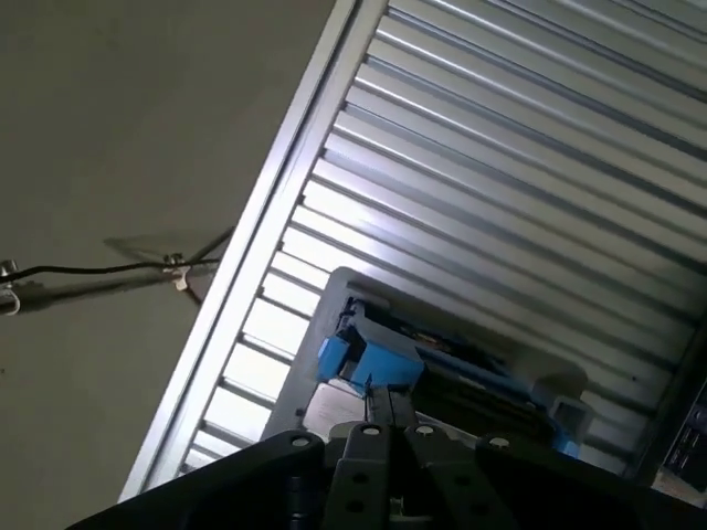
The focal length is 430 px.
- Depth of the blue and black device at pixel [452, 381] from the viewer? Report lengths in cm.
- 18.9 cm
